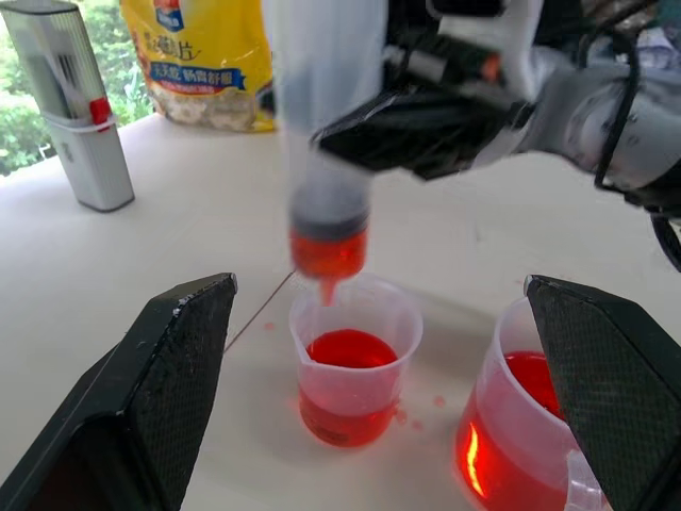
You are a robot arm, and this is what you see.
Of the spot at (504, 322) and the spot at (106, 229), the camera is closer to the spot at (504, 322).
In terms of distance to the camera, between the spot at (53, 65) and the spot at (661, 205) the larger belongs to the spot at (53, 65).
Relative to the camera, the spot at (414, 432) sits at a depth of 277 mm.
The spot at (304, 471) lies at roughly 254 mm from the camera.
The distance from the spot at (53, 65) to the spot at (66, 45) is 21 mm.
